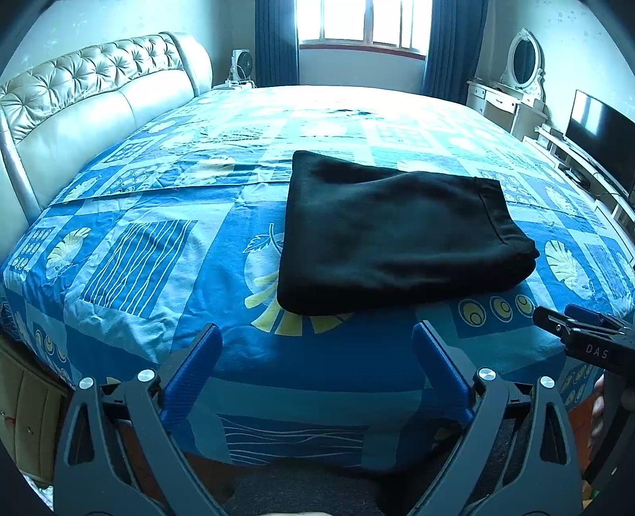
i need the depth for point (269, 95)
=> 107.2 centimetres
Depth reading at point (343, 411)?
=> 16.4 centimetres
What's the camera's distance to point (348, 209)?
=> 25.1 centimetres
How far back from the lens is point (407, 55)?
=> 212.1 centimetres
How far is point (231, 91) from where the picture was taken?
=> 131.5 centimetres
